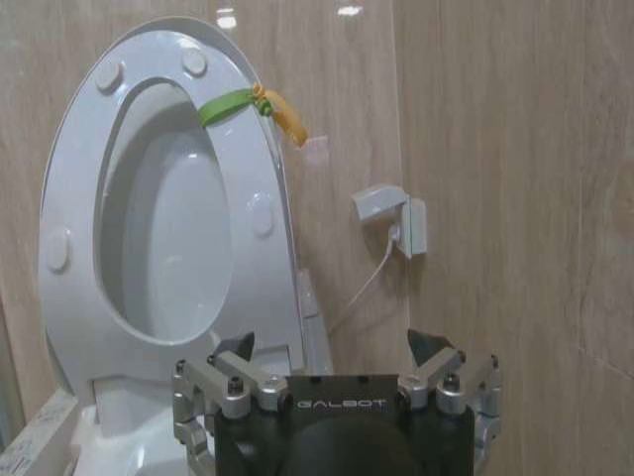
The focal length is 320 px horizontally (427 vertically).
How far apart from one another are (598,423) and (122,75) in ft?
2.362

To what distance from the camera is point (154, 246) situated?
1.768ft

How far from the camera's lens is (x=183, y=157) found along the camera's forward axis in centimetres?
54.5

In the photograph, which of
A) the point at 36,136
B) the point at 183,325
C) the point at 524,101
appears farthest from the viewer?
the point at 36,136

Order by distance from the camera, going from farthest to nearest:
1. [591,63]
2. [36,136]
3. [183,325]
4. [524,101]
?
[36,136]
[183,325]
[524,101]
[591,63]

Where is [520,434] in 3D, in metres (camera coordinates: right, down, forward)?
(0.325, 0.233, 0.510)

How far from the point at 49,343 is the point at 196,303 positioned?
0.690ft

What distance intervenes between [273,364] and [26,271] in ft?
2.445

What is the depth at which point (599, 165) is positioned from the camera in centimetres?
33.3

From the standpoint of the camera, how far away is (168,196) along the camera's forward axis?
542mm

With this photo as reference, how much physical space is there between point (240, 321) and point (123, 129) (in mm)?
287

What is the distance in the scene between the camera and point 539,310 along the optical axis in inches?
17.46

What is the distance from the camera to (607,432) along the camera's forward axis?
1.157 feet

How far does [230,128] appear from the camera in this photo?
47.7 centimetres

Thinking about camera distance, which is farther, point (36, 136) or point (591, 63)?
point (36, 136)

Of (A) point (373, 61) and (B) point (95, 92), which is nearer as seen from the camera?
(B) point (95, 92)

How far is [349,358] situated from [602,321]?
576 mm

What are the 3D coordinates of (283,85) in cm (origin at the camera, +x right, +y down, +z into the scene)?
(-9.1, -29.8, 81.4)

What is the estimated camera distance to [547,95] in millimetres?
396

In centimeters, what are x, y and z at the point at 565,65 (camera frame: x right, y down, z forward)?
(28.3, -15.2, 36.6)

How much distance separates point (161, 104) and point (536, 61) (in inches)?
21.50

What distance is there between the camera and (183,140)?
54.1cm

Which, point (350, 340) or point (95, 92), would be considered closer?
point (95, 92)
